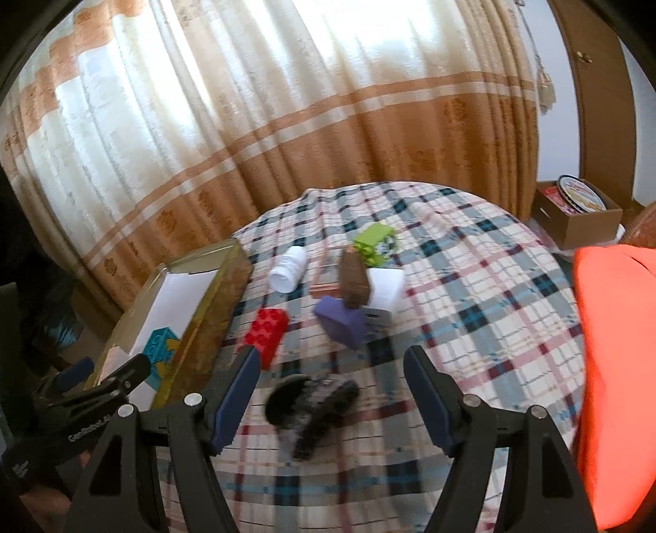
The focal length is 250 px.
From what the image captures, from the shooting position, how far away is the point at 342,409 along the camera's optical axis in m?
0.161

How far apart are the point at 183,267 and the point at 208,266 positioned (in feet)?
0.190

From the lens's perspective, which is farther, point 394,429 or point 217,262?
point 217,262

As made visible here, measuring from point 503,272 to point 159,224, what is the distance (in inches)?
34.13

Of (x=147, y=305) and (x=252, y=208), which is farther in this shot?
(x=252, y=208)

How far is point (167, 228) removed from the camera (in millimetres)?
684

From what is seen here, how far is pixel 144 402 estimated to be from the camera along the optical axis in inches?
8.42

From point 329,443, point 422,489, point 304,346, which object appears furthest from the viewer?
point 304,346

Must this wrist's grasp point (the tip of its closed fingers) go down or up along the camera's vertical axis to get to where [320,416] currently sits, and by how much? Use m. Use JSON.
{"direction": "down", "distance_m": 0.051}

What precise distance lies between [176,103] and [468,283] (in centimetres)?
76.8

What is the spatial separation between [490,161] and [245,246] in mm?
691

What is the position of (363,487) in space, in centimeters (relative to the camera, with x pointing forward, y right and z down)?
(11.3, 1.9, 12.2)

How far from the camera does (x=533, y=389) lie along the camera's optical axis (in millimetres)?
115

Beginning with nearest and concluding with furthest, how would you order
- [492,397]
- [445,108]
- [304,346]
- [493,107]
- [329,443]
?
[492,397], [329,443], [304,346], [493,107], [445,108]

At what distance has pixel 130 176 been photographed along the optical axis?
1.766 feet

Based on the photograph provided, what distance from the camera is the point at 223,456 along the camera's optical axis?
0.161m

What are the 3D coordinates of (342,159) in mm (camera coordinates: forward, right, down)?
(567, 30, -303)

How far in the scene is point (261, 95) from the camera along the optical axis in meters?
0.465

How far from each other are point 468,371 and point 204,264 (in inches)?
15.89

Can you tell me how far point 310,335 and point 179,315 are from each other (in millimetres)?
225

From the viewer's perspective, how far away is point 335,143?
54.2 centimetres

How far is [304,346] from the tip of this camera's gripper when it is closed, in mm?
108

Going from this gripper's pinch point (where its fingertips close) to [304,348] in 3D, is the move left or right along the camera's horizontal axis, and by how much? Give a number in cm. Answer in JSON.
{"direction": "left", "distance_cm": 2.6}

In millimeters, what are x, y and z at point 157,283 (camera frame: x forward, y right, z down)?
(380, -315, 2)

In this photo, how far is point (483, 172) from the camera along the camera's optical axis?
0.611 metres

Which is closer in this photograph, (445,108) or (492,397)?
(492,397)

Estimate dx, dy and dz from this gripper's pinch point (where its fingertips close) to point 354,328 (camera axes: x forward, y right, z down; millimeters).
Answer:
(64, 17, -1)
